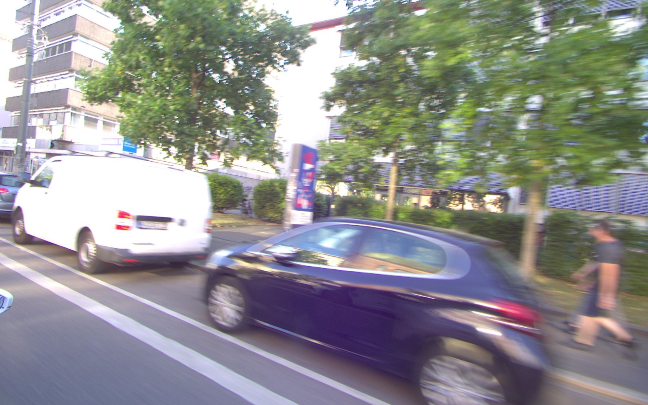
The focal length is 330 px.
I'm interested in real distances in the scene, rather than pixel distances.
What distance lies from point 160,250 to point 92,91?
955cm

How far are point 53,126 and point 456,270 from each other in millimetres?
44217

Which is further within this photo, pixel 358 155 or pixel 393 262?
pixel 358 155

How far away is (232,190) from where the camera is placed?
719 inches

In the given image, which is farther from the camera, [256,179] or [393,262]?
[256,179]

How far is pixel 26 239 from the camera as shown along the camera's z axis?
270 inches

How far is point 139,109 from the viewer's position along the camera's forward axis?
10642 millimetres

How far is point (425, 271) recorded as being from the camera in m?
4.00

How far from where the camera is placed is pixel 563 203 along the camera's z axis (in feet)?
60.2

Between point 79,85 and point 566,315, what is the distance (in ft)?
50.5

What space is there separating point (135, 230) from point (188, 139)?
6.71 metres

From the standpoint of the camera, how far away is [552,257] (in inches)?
357

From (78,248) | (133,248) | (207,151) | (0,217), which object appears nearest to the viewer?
(133,248)

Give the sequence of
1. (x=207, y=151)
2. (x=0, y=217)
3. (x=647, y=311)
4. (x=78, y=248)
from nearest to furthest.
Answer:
1. (x=78, y=248)
2. (x=647, y=311)
3. (x=0, y=217)
4. (x=207, y=151)

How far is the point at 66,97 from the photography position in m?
28.2

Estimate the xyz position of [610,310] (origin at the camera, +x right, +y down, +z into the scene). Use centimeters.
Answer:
(375, 125, 438)

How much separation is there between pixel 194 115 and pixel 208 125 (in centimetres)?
60

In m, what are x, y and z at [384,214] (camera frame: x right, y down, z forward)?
(2.43, 0.11, 13.59)

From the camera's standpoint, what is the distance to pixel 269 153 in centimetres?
1405

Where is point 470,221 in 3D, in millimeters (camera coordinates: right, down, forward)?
(5206, 349, 11977)

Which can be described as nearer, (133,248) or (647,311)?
(133,248)

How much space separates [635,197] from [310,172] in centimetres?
1739

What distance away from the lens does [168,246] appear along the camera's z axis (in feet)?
18.7
